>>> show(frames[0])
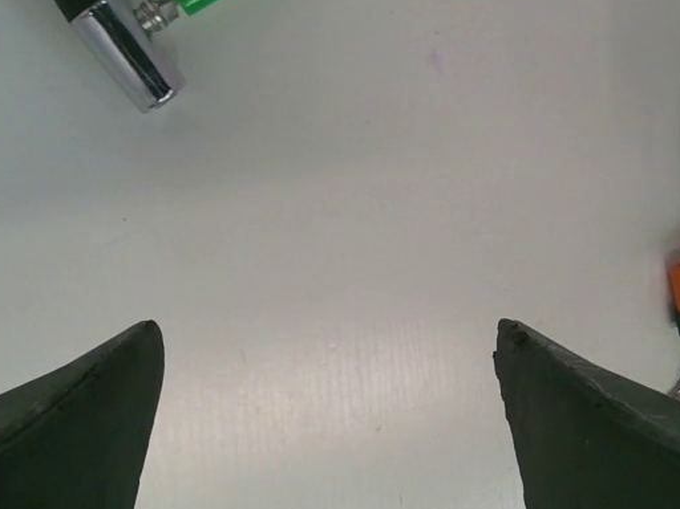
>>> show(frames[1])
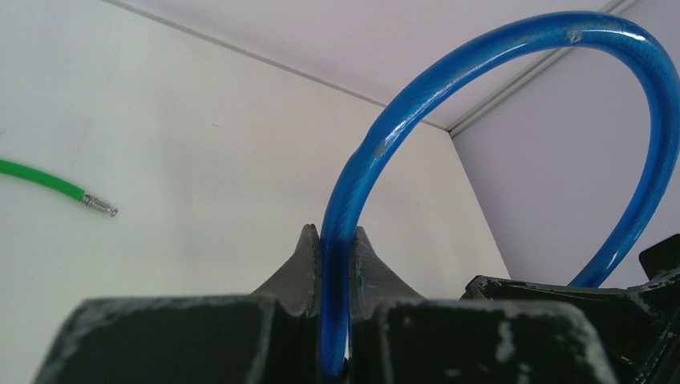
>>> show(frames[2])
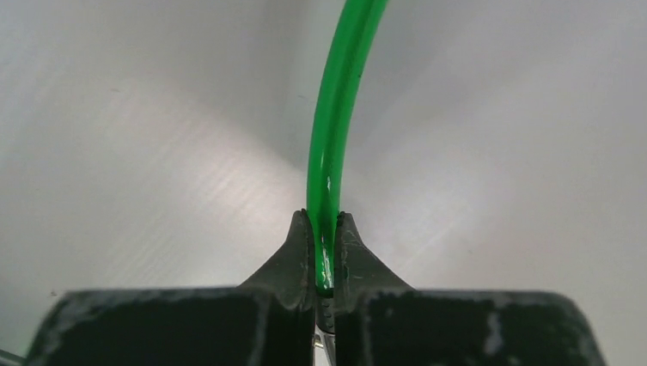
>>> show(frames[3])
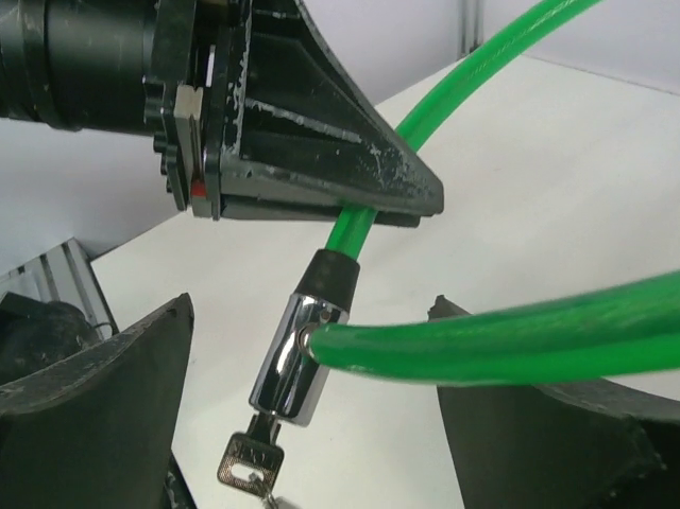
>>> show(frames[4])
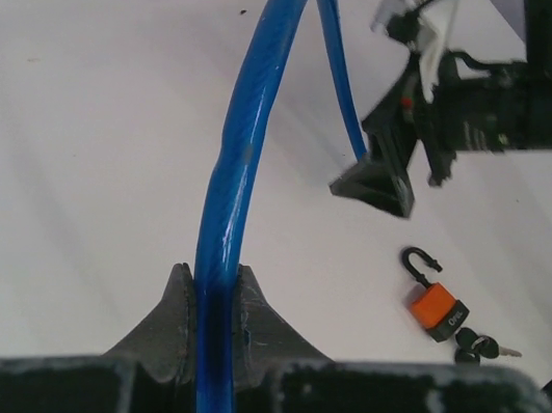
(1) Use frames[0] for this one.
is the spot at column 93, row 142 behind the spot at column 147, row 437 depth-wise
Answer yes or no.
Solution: yes
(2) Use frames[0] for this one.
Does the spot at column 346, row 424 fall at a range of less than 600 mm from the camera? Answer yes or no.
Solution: yes
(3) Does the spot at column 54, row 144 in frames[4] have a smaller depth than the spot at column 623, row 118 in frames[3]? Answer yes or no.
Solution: yes
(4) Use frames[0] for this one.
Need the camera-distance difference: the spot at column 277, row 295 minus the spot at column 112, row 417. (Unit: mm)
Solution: 145
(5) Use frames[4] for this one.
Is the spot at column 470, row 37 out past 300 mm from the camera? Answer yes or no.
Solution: yes
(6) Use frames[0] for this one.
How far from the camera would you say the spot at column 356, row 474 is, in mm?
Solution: 281
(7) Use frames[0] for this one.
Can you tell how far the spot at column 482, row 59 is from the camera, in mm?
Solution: 275
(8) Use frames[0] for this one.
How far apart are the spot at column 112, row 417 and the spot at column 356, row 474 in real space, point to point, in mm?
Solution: 194
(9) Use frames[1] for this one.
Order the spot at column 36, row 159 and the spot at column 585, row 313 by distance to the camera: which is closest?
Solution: spot at column 585, row 313
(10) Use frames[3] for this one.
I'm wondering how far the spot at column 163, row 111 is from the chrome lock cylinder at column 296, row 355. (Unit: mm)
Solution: 80
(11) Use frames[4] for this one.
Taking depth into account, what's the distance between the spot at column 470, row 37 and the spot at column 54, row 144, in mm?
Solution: 577
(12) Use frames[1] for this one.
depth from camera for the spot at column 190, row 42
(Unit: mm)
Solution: 543
